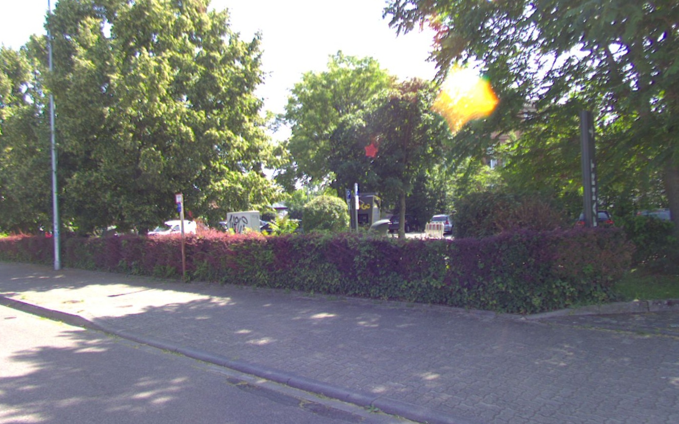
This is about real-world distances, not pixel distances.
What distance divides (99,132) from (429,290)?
12994 mm

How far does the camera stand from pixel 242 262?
10.5 meters

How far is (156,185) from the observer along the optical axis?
14763mm

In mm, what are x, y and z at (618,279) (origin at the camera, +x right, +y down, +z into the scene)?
(3788, 899, 6982)

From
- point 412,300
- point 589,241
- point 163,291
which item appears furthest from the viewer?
point 163,291

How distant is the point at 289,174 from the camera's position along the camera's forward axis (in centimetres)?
2717

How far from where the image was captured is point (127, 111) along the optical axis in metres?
13.6

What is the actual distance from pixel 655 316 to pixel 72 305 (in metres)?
9.57

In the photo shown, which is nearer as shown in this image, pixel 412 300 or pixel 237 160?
pixel 412 300

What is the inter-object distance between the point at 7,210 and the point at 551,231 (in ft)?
83.5

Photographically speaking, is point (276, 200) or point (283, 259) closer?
point (283, 259)

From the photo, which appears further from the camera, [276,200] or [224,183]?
[276,200]

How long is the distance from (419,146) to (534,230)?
18.0m

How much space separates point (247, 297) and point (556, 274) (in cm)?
545

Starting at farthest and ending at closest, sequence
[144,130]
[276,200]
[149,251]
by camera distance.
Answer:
[276,200], [144,130], [149,251]

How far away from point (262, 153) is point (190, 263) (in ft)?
26.2

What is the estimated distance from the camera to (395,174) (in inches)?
1014

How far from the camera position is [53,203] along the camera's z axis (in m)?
18.0

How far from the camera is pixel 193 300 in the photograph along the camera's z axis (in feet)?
31.1

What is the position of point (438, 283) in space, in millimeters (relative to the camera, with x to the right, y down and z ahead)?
(1479, 1054, 7658)

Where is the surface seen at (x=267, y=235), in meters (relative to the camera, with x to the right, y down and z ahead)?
(-1.54, 0.49, 10.87)

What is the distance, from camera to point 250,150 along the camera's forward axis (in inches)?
726

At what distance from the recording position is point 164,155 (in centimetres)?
1561
